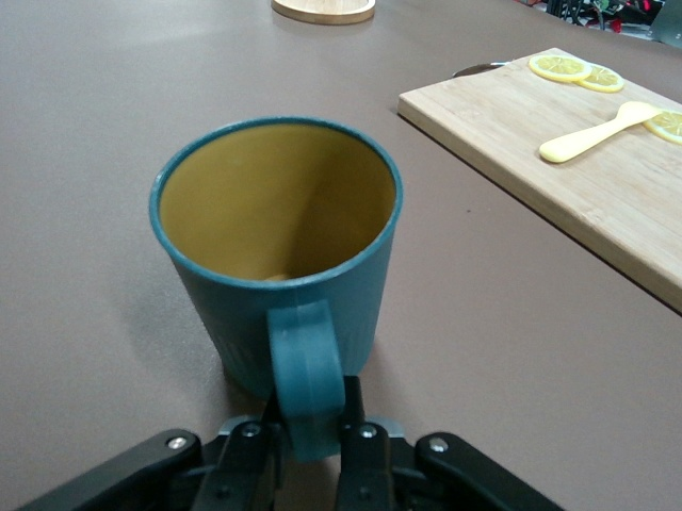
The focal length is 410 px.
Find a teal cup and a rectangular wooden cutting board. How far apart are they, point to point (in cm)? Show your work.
Teal cup: at (275, 210), depth ≈ 19.0 cm
Rectangular wooden cutting board: at (614, 197), depth ≈ 28.5 cm
Gap in the image plane ≈ 22.0 cm
Depth gap = 28.5 - 19.0 = 9.5 cm
Total distance = sqrt(gap in the image plane^2 + depth gap^2) = sqrt(22.0^2 + 9.5^2) = 24.0 cm
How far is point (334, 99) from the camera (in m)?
0.38
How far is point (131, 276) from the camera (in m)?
0.23
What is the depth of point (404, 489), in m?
0.11
